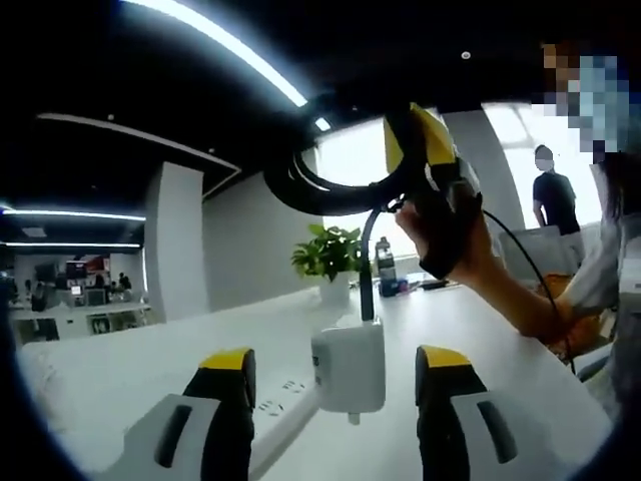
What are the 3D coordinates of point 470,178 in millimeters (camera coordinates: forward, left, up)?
(128, -105, 56)

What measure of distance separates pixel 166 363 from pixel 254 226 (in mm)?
2890

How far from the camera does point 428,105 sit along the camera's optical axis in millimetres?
2064

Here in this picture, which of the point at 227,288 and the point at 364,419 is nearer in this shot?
the point at 364,419

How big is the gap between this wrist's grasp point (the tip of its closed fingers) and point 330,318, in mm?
531

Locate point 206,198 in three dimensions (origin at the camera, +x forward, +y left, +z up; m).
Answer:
(3.611, 2.451, 1.064)

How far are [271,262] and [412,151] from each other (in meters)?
2.91

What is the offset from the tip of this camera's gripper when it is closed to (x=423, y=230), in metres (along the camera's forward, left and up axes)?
(0.052, -0.085, 0.070)

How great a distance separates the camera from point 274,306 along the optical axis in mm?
1025

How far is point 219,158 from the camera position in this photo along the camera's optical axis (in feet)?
8.38

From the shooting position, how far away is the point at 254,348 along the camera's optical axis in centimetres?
41.6

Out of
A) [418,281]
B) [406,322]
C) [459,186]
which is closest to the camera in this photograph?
[459,186]

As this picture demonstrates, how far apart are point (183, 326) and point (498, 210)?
2.85m

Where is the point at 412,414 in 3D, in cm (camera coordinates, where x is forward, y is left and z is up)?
(15.3, -8.0, -15.8)

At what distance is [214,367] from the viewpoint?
78 mm

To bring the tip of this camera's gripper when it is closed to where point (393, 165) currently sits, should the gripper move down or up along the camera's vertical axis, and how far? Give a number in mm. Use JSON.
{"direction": "up", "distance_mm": 115}

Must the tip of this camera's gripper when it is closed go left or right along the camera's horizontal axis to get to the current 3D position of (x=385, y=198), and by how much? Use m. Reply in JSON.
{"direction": "right", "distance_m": 0.030}

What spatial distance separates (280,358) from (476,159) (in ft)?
8.91

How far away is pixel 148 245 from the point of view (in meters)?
2.23

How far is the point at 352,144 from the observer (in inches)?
95.74

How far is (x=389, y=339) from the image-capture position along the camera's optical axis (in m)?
0.38

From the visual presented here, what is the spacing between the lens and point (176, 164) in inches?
94.00

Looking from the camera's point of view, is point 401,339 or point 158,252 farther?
point 158,252

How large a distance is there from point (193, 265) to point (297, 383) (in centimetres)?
306.4

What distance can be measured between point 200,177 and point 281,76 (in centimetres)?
218.8

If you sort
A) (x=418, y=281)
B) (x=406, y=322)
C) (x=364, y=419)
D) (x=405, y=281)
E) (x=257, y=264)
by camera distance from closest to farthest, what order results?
(x=364, y=419) < (x=406, y=322) < (x=405, y=281) < (x=418, y=281) < (x=257, y=264)

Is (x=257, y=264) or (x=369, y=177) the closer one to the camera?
(x=369, y=177)
